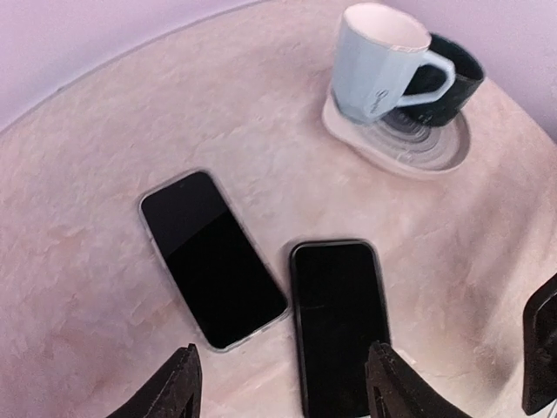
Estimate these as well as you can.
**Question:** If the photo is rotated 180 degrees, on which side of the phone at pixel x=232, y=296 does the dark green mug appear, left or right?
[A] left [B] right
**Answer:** [A]

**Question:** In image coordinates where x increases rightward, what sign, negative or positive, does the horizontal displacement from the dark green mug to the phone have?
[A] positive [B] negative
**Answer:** [B]

